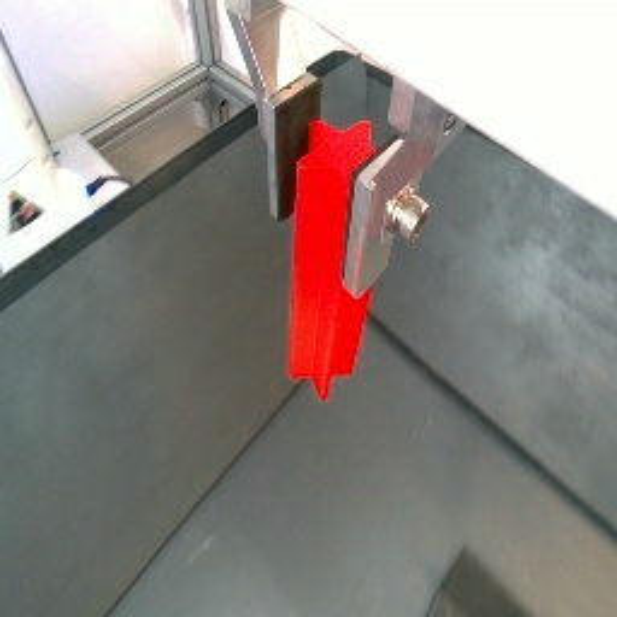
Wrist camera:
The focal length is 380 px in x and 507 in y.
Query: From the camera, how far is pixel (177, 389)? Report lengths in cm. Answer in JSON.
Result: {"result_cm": 36.3}
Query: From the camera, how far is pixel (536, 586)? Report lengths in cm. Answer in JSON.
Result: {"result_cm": 34.6}
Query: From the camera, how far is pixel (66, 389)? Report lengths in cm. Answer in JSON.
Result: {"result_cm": 31.3}
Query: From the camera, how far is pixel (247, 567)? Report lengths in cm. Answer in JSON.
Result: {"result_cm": 35.5}
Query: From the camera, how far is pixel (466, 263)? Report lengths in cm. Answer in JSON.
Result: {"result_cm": 42.9}
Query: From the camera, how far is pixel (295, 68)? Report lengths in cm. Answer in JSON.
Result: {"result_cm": 13.4}
